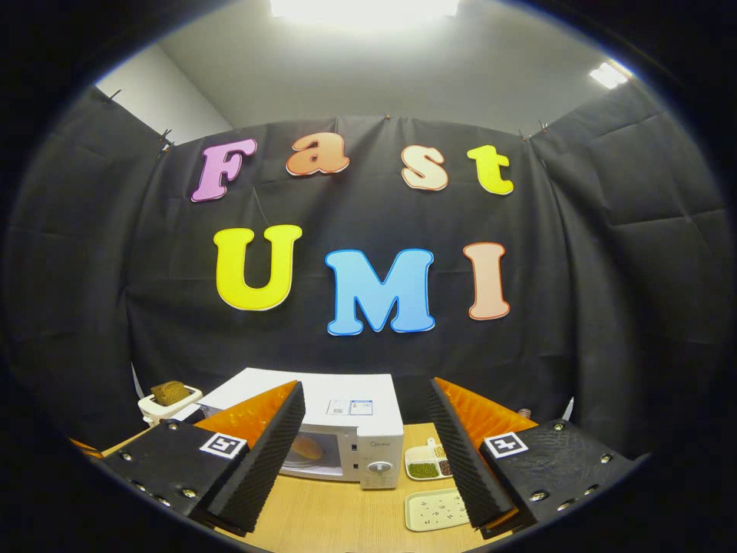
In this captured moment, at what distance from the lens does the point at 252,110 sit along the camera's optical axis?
1.634 meters

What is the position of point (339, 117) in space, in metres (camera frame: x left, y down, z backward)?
(0.122, -0.782, -0.854)

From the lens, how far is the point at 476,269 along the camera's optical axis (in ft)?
2.578

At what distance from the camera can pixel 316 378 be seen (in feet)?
1.790

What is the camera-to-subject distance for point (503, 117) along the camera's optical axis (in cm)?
151.1

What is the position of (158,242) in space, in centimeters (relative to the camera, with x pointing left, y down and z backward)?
(83.2, -16.0, -70.0)

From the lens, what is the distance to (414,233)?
2.602 feet

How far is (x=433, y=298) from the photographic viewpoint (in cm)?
77.0

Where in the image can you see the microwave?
(354, 418)

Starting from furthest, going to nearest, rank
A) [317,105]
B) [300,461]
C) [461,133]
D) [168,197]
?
[317,105] > [461,133] > [168,197] > [300,461]

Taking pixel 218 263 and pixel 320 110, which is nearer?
pixel 218 263

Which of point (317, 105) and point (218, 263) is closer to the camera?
point (218, 263)

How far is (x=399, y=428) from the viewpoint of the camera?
1.095ft

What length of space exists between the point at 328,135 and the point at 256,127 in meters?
0.351

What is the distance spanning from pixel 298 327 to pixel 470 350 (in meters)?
0.580

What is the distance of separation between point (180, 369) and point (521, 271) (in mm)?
1342

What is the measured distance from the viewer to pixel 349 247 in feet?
2.546

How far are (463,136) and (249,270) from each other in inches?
42.53
